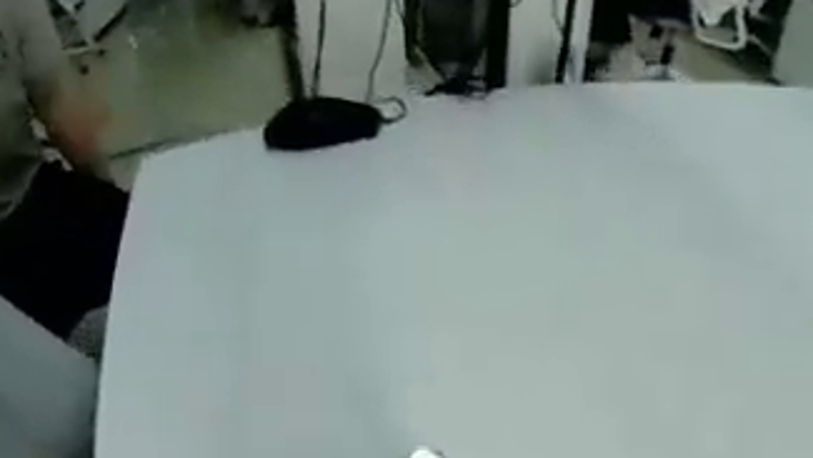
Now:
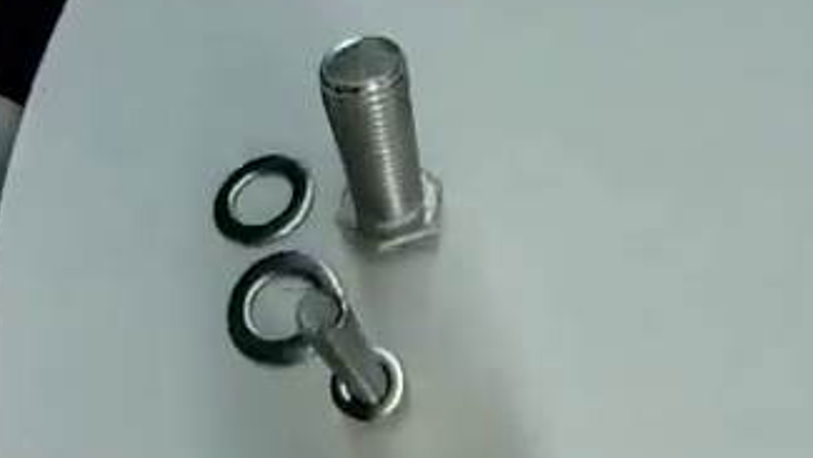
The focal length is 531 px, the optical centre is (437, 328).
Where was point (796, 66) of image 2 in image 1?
[713, 356]
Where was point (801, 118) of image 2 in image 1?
[711, 407]
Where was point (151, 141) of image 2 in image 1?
[236, 441]
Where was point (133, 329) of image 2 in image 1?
out of view
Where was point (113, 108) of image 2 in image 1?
[194, 400]
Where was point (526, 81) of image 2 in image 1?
[511, 413]
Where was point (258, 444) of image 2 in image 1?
out of view
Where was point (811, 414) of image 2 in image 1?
out of view
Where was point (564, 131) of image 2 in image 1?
[537, 454]
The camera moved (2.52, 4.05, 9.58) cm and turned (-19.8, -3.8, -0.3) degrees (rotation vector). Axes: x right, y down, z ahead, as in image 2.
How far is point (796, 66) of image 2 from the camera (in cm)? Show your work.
Match in image 1: (713, 356)
Lens distortion: too large to triangulate
Depth ≈ 18.5 cm
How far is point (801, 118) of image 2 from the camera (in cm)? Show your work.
Match in image 1: (711, 407)
Lens distortion: too large to triangulate
Depth ≈ 17.3 cm
